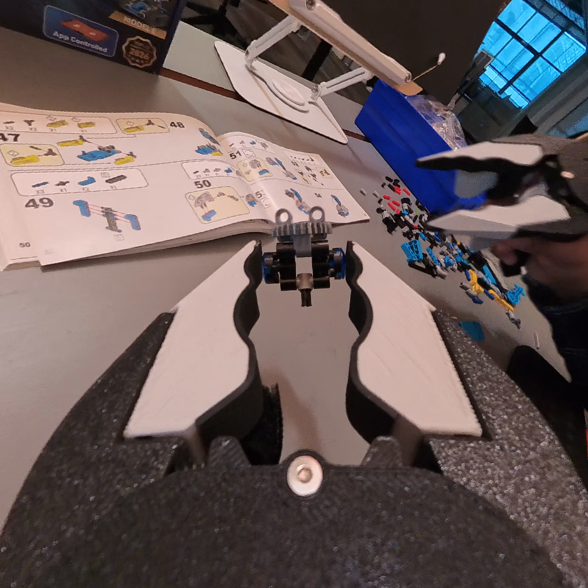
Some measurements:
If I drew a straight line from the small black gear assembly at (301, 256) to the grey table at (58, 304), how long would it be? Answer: 5.1 inches.
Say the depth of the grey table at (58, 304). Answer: 6.6 inches.
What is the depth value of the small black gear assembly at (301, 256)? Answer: 5.5 inches.
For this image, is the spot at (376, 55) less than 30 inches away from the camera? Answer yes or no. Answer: Yes.
